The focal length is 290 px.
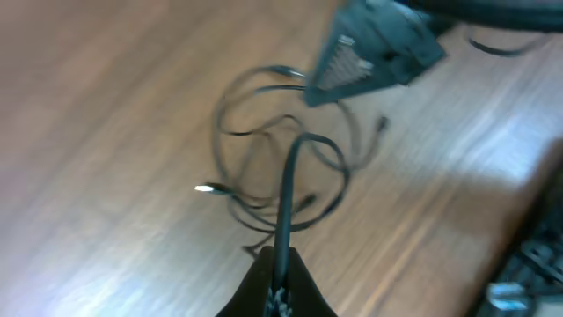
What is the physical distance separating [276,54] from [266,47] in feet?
0.05

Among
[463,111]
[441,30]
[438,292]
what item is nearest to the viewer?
[441,30]

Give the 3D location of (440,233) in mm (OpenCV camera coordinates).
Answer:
(204, 96, 366)

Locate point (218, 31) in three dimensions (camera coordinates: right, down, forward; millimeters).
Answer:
(-87, -176, 392)

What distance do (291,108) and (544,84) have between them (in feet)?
1.20

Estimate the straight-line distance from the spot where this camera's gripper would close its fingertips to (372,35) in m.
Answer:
0.16

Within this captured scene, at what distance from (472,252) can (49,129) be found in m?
0.57

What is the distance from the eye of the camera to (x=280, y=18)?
399mm

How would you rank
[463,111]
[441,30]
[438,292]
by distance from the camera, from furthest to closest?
[463,111]
[438,292]
[441,30]

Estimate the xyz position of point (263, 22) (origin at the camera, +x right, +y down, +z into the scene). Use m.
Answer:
(-0.026, -0.191, 0.397)

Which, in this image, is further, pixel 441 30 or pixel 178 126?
pixel 178 126

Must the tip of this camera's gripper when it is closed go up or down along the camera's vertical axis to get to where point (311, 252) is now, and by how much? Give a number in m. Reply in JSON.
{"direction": "down", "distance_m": 0.082}

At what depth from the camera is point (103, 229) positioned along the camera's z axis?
34.6cm

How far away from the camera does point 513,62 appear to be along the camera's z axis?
0.41 m

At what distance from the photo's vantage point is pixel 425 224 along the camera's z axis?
36.7 centimetres

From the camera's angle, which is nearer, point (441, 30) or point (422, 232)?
point (441, 30)

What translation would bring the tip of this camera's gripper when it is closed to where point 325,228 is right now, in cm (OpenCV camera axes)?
(5.6, 5.3, 26.4)

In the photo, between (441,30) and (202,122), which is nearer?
(441,30)

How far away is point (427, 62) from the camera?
0.17m

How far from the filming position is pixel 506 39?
1.349 ft

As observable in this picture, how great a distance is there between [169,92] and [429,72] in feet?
1.18

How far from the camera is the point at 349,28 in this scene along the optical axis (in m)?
0.19

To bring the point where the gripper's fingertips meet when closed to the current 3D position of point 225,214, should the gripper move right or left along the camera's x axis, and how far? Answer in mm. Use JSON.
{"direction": "left", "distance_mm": 69}

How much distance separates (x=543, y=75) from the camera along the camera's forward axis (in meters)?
0.41

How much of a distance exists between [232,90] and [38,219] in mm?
287

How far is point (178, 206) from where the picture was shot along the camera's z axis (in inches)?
13.96

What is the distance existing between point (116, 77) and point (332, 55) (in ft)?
1.00
